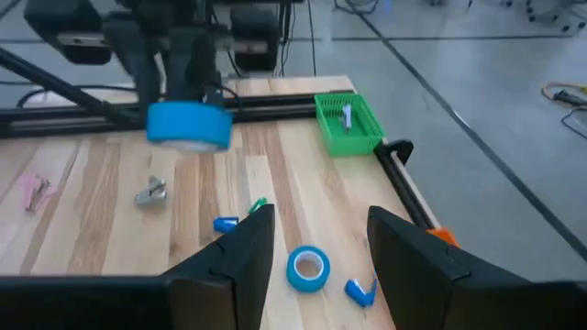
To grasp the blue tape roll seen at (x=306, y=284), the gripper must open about 2.4 in.
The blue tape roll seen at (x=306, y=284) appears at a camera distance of 16.0 in.
